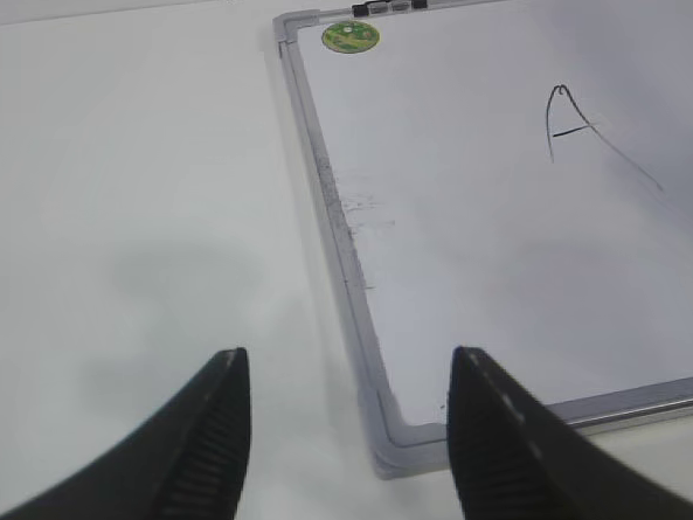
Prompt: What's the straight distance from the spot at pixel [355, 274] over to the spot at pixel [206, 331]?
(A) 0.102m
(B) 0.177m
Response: A

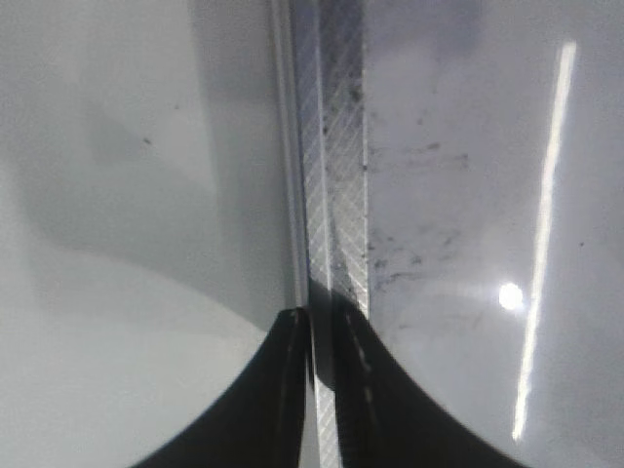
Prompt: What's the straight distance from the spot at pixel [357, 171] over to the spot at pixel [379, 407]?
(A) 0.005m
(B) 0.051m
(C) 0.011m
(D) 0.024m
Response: B

